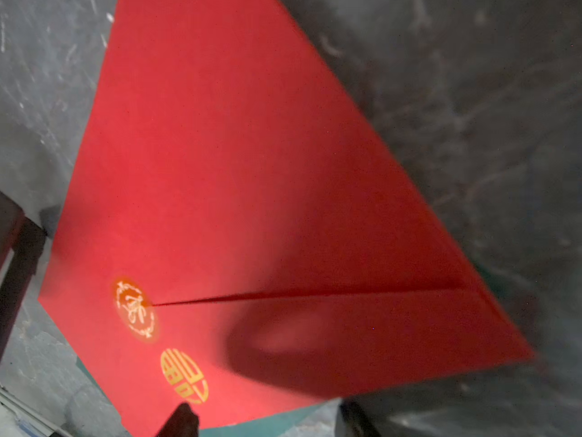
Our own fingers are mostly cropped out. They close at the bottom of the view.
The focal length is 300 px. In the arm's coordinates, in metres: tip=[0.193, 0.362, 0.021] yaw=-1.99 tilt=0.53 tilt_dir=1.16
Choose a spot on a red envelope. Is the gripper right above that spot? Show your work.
Red envelope: pixel (259, 281)
Where the gripper would land: (290, 390)
Error right in the image ≈ -0.012 m
Error up in the image ≈ 0.037 m
Image right, in the arm's axes = (cos(yaw), sin(yaw)) = (cos(-1.99), sin(-1.99)) = (-0.407, -0.913)
Image up, in the arm's axes = (-sin(yaw), cos(yaw)) = (0.913, -0.407)
Move = error right × image right + error up × image up = -0.012 × (-0.407, -0.913) + 0.037 × (0.913, -0.407) = (0.039, -0.004) m
Goal = tip + move = (0.193, 0.362) + (0.039, -0.004) = (0.232, 0.358) m
Distance to move = √(0.039² + (-0.004)²) = 0.039 m
Lined up (within 0.02 m)? 0.039 ≥ 0.02, so no
